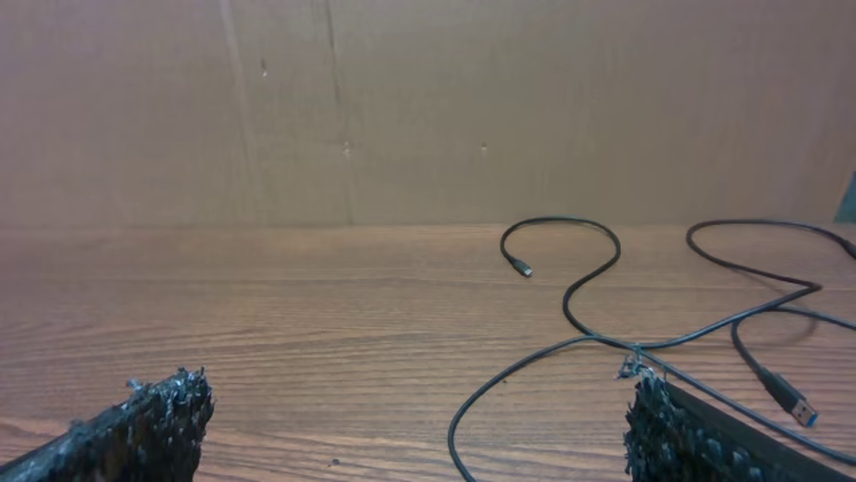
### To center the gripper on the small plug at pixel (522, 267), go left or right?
right

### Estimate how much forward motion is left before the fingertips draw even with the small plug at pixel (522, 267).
approx. 37.6cm

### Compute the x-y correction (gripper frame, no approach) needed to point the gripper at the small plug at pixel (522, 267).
right 11.2cm, then down 16.8cm

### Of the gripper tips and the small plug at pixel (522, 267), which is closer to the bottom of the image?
the gripper tips

